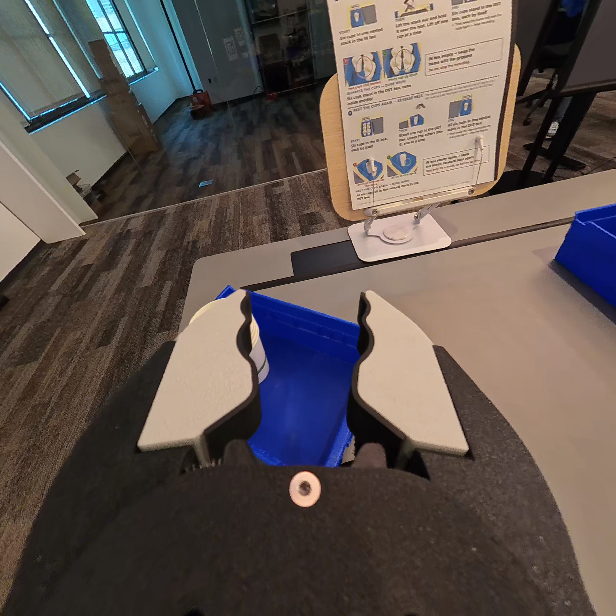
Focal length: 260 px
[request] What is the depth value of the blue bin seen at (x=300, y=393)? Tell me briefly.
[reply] Estimated at 433 mm.
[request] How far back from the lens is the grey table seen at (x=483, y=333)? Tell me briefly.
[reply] Estimated at 455 mm.
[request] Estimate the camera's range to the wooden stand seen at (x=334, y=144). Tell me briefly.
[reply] Estimated at 461 mm.
